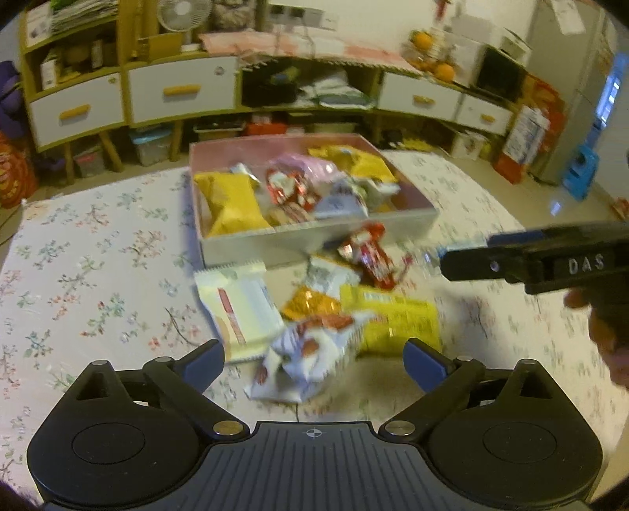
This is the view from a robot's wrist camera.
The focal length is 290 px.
The white-purple pack located at <303, 353> — depth? No need to be exact.
16 centimeters
The white pack located at <235, 310> — depth? No need to be exact.
22 centimeters
Point <175, 400> — depth? No need to be exact.
7 centimeters
